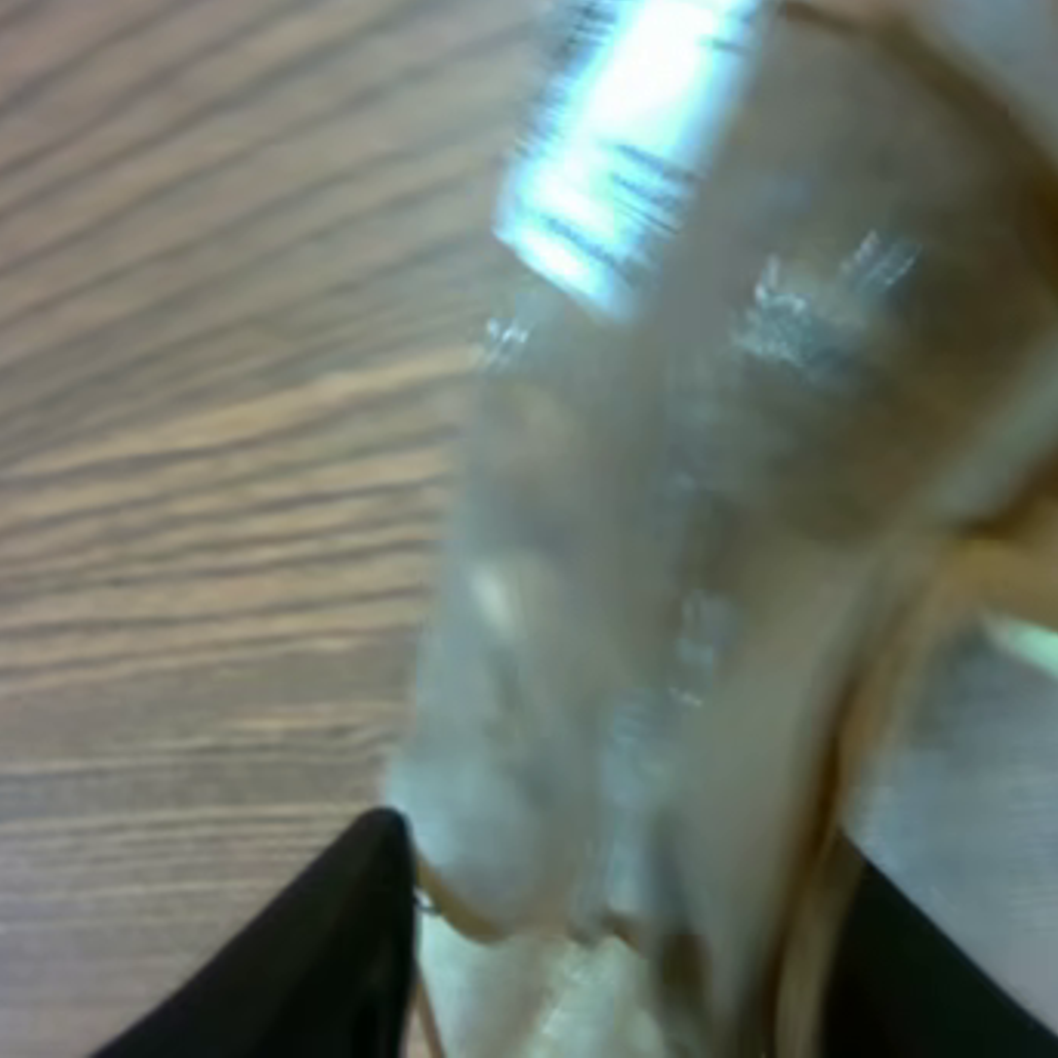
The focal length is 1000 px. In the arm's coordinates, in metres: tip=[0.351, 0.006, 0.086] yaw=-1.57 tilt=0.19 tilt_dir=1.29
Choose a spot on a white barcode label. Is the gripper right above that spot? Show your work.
White barcode label: pixel (658, 26)
Going straight down, the gripper lands at: (703, 505)
Gap right in the picture ≈ -0.009 m
Gap up in the picture ≈ 0.079 m
Picture right, in the arm's axes = (cos(yaw), sin(yaw)) = (cos(-1.57), sin(-1.57)) = (0.001, -1.000)
Picture up, in the arm's axes = (-sin(yaw), cos(yaw)) = (1.000, 0.001)
Move = gap right × picture right + gap up × picture up = -0.009 × (0.001, -1.000) + 0.079 × (1.000, 0.001) = (0.079, 0.009) m
New position = tip + move = (0.351, 0.006) + (0.079, 0.009) = (0.430, 0.015) m
Distance to move = √(0.079² + 0.009²) = 0.080 m
Lined up (within 0.02 m)? 0.080 ≥ 0.02, so no
